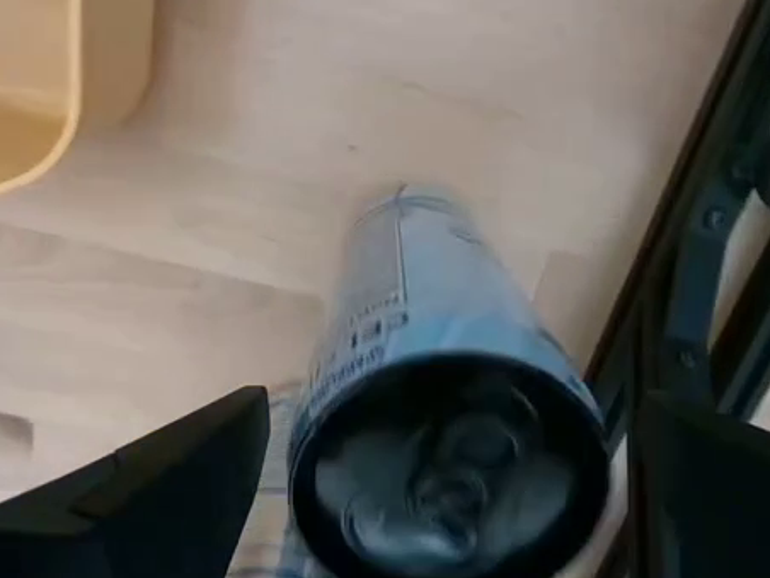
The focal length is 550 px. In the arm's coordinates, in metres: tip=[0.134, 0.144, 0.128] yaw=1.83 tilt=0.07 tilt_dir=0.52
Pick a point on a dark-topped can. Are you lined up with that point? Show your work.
Dark-topped can: pixel (443, 461)
Where the gripper would land: (457, 402)
Error right in the picture ≈ -0.003 m
Error up in the picture ≈ -0.007 m
Picture right, in the arm's axes = (cos(yaw), sin(yaw)) = (cos(1.83), sin(1.83)) = (-0.256, 0.967)
Picture up, in the arm's axes = (-sin(yaw), cos(yaw)) = (-0.967, -0.256)
Move = error right × picture right + error up × picture up = -0.003 × (-0.256, 0.967) + (-0.007) × (-0.967, -0.256) = (0.008, -0.001) m
New position = tip + move = (0.134, 0.144) + (0.008, -0.001) = (0.142, 0.143) m
Distance to move = √(0.008² + (-0.001)²) = 0.008 m
Lined up (within 0.02 m)? 0.008 < 0.02, so yes
